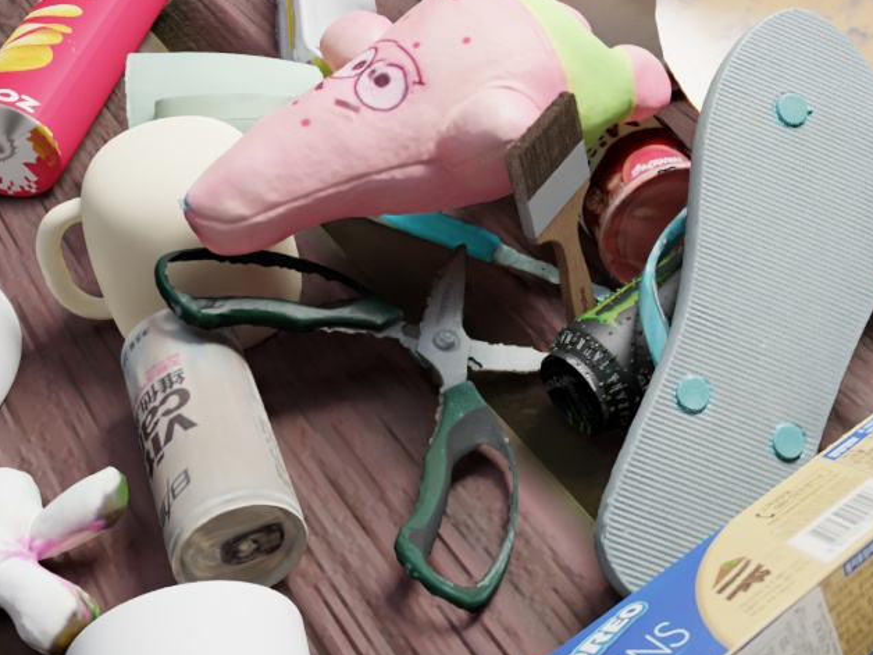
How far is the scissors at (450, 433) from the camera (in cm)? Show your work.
Edge pixels: (165, 254), (483, 607)
Physical span parallel to the image plane ≈ 20.7 cm
Span in pixels = √((483 − 165)² + (607 − 254)²) = 475 px
Focal length ≈ 1280 px
Distance from the camera = focal length × physical span / span in pixels = 1280 × 20.7 / 475 = 55.8 cm
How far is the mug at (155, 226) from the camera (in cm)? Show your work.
Edge pixels: (36, 232), (300, 297)
Physical span parallel to the image plane ≈ 13.3 cm
Span in pixels = √((300 − 36)² + (297 − 232)²) = 272 px
Distance from the camera = focal length × physical span / span in pixels = 1280 × 13.3 / 272 = 62.6 cm
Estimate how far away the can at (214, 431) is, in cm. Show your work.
Edge pixels: (168, 310), (233, 581)
Physical span parallel to the image plane ≈ 11.9 cm
Span in pixels = √((233 − 168)² + (581 − 310)²) = 279 px
Distance from the camera = focal length × physical span / span in pixels = 1280 × 11.9 / 279 = 54.6 cm
